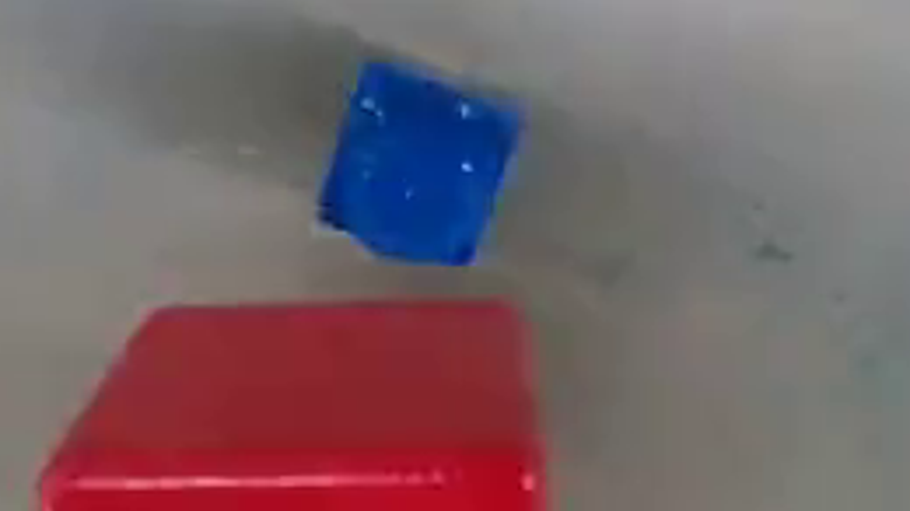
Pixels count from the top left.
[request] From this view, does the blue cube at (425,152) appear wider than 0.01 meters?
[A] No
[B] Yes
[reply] B
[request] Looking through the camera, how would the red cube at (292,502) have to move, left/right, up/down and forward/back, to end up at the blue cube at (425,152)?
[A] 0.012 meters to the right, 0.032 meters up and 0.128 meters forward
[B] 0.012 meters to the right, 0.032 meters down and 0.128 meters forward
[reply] A
